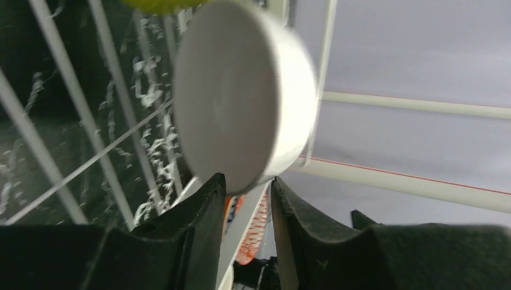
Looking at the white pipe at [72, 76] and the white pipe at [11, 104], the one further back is the white pipe at [72, 76].
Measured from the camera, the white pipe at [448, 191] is 32.1 centimeters away.
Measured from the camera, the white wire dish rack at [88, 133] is 17.9 centimeters away.
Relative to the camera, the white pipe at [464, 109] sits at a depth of 61.6 centimeters.
